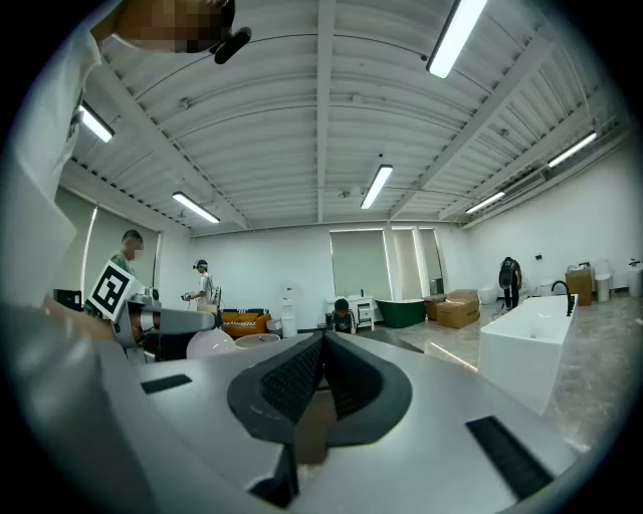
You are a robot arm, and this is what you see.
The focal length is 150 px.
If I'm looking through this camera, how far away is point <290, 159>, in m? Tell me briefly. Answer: Measured from the camera, point <290, 159> is 1.925 m away.
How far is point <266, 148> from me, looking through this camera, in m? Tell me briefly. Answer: The depth of point <266, 148> is 1.661 m.
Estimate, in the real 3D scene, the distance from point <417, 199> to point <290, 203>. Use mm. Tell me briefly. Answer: From point <417, 199> to point <290, 203> it is 2972 mm.
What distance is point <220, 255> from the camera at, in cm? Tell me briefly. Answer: From where the picture was taken, point <220, 255> is about 366.6 cm away.
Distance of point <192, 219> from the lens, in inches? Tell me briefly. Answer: Looking through the camera, point <192, 219> is about 121.7 in away.
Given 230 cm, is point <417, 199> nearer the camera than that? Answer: no
